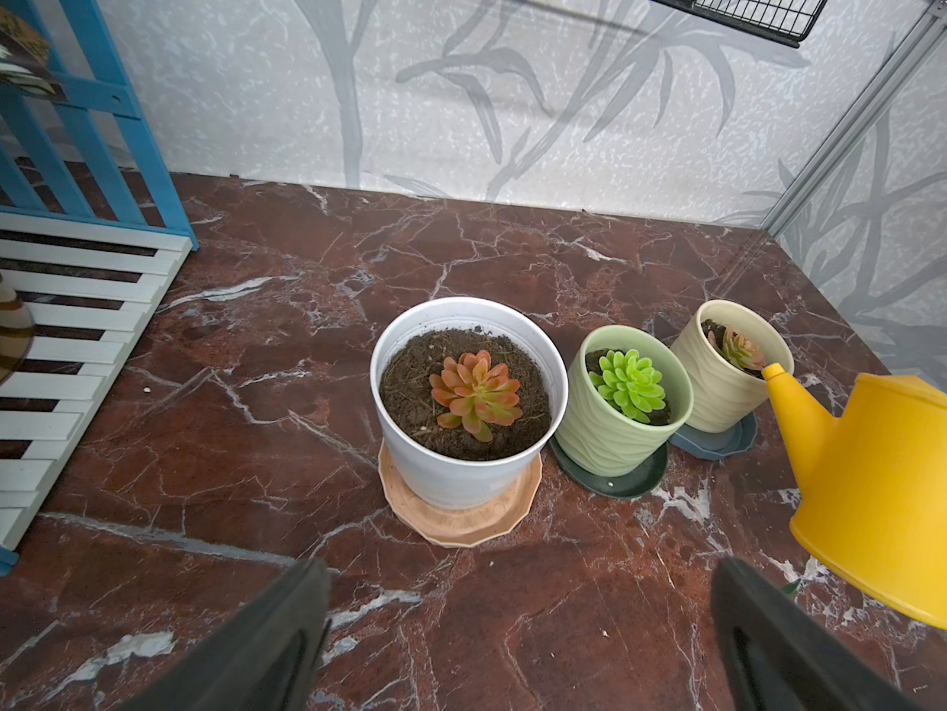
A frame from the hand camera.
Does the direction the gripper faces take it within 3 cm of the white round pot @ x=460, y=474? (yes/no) No
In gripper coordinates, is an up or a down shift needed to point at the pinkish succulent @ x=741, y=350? Down
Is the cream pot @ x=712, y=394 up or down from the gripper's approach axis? Down
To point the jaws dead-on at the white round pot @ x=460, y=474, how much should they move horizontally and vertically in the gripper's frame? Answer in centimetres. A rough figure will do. 3 cm left, 7 cm down
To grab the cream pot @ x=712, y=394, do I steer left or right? Right
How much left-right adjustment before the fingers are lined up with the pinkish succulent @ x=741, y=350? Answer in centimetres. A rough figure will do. 22 cm right
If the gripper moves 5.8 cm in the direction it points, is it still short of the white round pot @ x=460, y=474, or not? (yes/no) Yes
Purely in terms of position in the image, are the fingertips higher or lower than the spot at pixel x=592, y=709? Higher
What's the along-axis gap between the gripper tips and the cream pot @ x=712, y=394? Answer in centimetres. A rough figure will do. 27 cm
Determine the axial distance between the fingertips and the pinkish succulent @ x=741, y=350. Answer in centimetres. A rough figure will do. 29 cm
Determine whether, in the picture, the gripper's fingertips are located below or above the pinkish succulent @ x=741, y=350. Below
